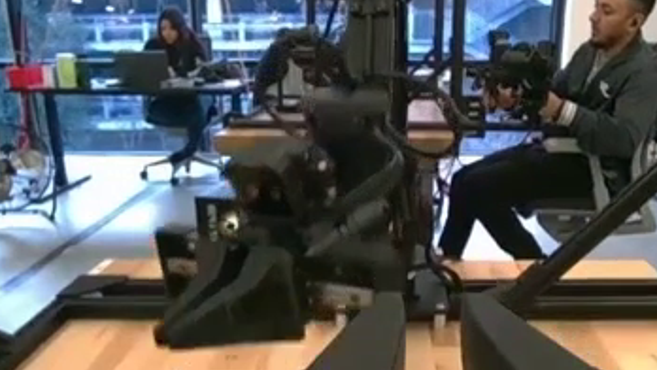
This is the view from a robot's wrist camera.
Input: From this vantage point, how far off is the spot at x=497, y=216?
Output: ~2264 millimetres
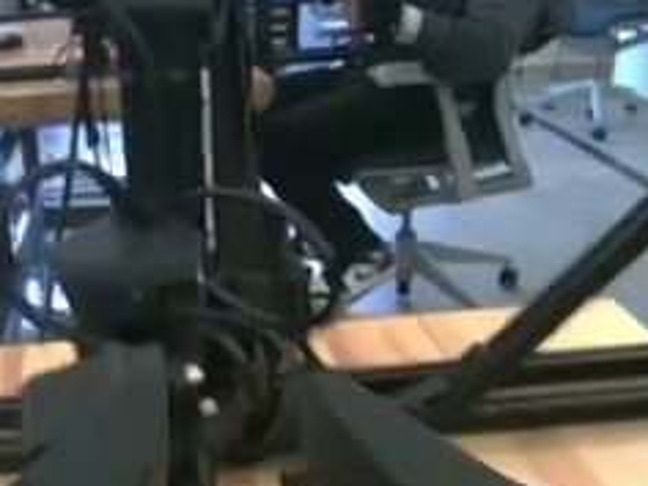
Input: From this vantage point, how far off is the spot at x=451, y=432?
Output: ~657 millimetres
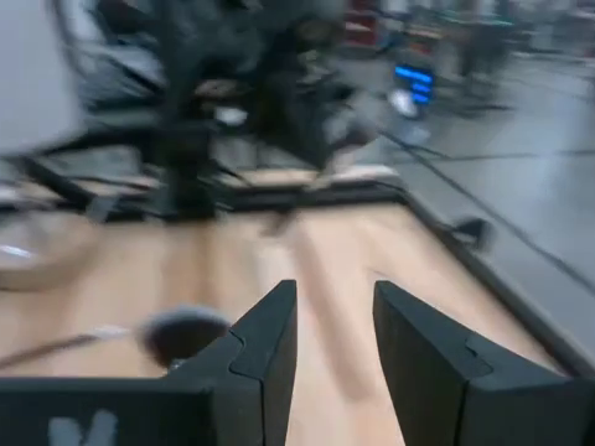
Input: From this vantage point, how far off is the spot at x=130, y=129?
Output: ~866 millimetres
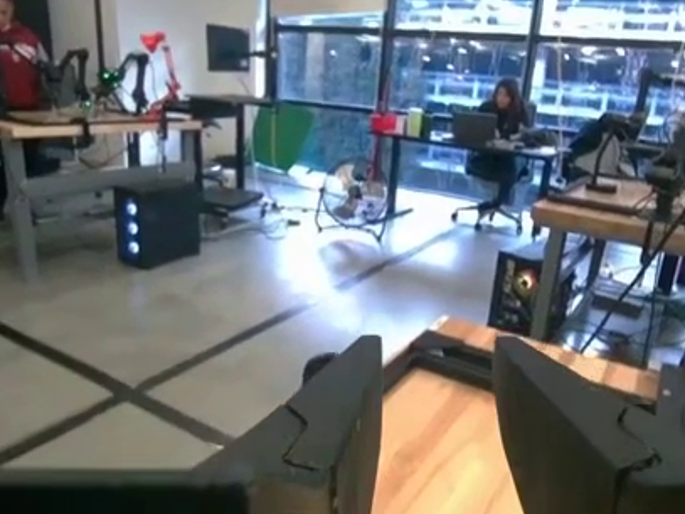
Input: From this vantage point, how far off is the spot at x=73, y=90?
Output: ~3563 millimetres
